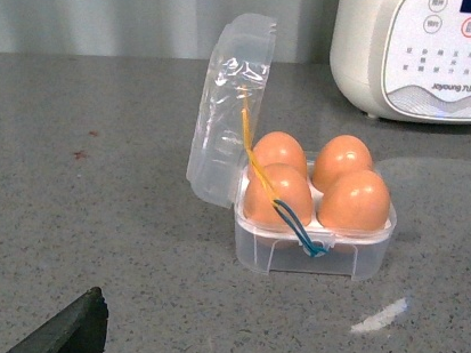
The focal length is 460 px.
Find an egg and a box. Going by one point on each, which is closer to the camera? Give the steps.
Egg: pixel (344, 155), depth: about 29.9 cm
Box: pixel (237, 71), depth: about 21.5 cm
Compare the depths: 21.5 < 29.9
Closer to the camera: box
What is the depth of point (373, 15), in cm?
44.0
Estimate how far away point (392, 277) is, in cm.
28.3
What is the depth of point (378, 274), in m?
0.285
